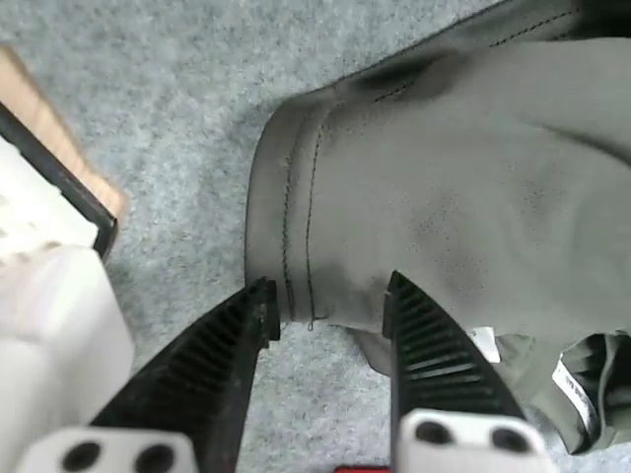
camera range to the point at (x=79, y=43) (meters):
0.123
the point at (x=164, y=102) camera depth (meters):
0.135
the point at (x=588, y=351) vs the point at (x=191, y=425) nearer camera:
point at (x=191, y=425)
